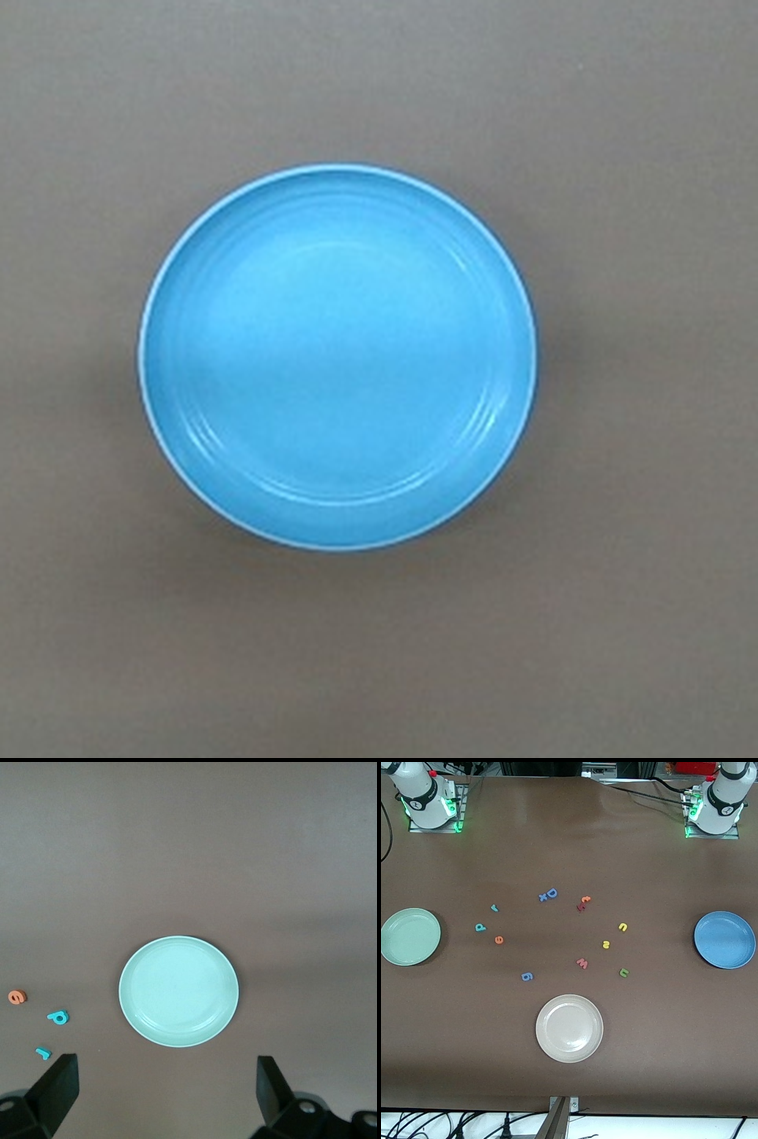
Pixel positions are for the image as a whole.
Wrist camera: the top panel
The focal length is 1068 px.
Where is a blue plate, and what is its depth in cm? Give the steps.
Pixel: (341, 358)
Edge pixels: (138, 358), (537, 358)
Apparent size = 537 - 138 = 399 px
Real size ~ 19.7 cm
Depth = focal length * real size / apparent size = 1068 * 19.7 / 399 = 52.7 cm
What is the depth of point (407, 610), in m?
0.59
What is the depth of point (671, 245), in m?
0.54
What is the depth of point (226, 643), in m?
0.60
